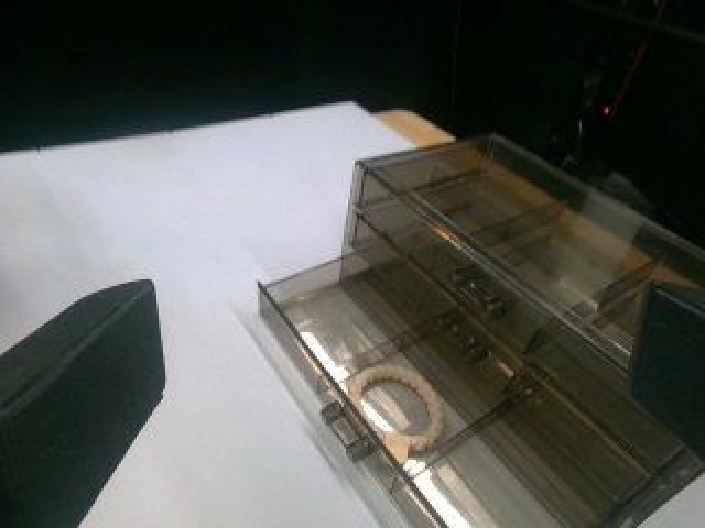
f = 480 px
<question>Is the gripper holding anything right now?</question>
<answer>no, nothing</answer>
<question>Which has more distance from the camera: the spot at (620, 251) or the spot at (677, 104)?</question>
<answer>spot at (677, 104)</answer>
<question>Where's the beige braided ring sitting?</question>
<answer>in the open bottom drawer</answer>
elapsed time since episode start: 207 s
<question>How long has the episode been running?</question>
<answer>207 s</answer>
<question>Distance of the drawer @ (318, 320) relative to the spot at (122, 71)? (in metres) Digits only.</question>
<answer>0.551</answer>
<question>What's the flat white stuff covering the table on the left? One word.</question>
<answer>paper</answer>
